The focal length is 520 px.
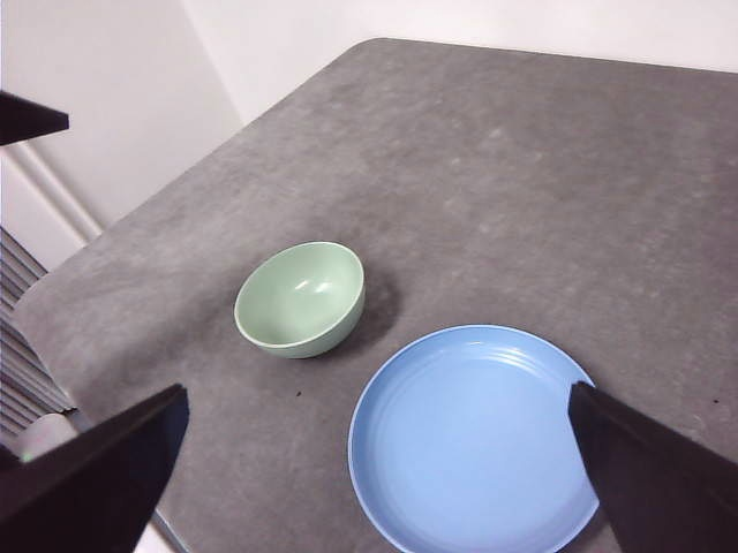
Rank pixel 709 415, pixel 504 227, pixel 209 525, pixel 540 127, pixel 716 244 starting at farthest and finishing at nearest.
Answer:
1. pixel 540 127
2. pixel 504 227
3. pixel 716 244
4. pixel 209 525
5. pixel 709 415

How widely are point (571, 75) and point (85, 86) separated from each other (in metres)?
1.102

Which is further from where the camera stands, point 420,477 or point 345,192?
point 345,192

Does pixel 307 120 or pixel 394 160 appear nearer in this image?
pixel 394 160

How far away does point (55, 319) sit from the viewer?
0.671 metres

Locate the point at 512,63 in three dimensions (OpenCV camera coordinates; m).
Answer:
(0.205, -0.323, 0.799)

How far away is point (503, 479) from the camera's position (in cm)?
39.2

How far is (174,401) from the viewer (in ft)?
0.384

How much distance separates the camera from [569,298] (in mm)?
487

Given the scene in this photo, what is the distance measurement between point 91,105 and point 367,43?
72.8 centimetres

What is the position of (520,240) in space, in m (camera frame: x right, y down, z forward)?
(0.151, -0.037, 0.552)

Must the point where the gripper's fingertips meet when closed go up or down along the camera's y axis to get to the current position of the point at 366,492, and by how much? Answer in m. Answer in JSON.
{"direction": "down", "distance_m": 0.137}

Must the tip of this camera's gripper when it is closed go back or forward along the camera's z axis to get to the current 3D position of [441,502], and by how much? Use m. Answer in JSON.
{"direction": "forward", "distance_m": 0.268}

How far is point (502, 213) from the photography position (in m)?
0.586

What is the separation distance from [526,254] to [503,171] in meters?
0.146

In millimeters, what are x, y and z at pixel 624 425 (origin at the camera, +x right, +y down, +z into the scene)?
(46, 28, 98)

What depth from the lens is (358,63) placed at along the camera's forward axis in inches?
37.10

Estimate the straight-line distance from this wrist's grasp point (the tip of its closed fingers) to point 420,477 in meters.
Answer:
0.313

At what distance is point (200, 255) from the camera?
68.4 centimetres

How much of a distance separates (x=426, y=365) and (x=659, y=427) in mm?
376

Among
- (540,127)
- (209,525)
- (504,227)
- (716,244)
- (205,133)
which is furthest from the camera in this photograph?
(205,133)

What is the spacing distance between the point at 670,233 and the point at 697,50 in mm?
315

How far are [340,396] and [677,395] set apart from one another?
277mm

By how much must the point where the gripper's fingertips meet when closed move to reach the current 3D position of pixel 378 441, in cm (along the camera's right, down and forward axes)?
(-0.1, 11.0, 31.0)

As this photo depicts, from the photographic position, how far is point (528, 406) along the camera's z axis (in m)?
0.425

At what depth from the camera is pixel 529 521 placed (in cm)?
36.9

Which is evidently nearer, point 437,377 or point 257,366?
point 437,377
